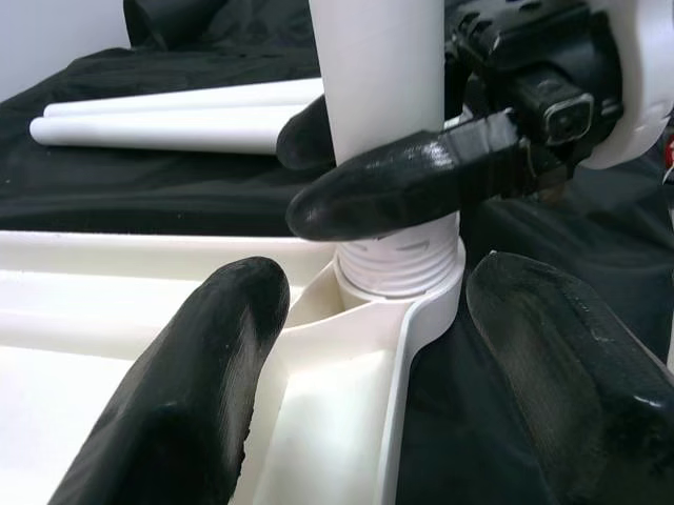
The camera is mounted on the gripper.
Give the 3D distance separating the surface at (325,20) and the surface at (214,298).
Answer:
approx. 0.08 m
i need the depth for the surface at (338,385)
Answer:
approx. 0.16 m
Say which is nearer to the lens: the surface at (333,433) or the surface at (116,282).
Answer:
the surface at (333,433)
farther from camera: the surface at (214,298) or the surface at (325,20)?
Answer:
the surface at (325,20)
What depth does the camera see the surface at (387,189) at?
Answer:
approx. 0.11 m
